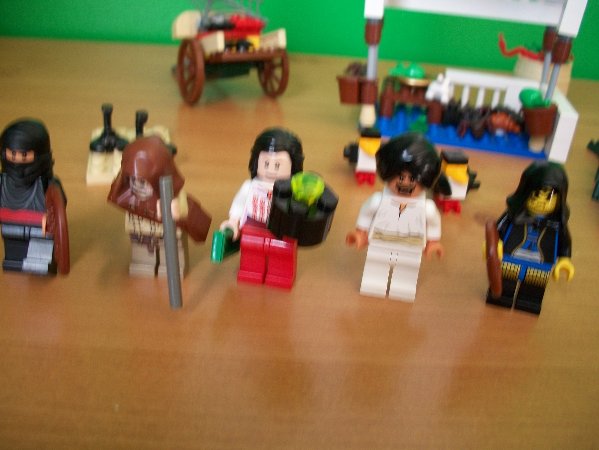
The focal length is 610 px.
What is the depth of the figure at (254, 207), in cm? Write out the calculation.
Opposite edges: (267, 128), (256, 282)
Real span ~ 4.3 cm
Span in the image = sqrt((267 - 256)**2 + (282 - 128)**2) = 154 px
Distance from the camera = focal length * real span / span in the image = 610 * 4.3 / 154 = 17.0 cm
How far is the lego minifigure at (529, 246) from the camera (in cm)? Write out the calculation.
Opposite edges: (533, 161), (539, 313)
Real span ~ 4.2 cm
Span in the image = sqrt((539 - 533)**2 + (313 - 161)**2) = 152 px
Distance from the camera = focal length * real span / span in the image = 610 * 4.2 / 152 = 16.9 cm
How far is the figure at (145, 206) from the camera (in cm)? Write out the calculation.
Opposite edges: (140, 136), (182, 278)
Real span ~ 4.0 cm
Span in the image = sqrt((182 - 140)**2 + (278 - 136)**2) = 148 px
Distance from the camera = focal length * real span / span in the image = 610 * 4.0 / 148 = 16.5 cm
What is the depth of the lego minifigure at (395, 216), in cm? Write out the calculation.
Opposite edges: (396, 136), (403, 301)
Real span ~ 4.6 cm
Span in the image = sqrt((403 - 396)**2 + (301 - 136)**2) = 165 px
Distance from the camera = focal length * real span / span in the image = 610 * 4.6 / 165 = 17.0 cm
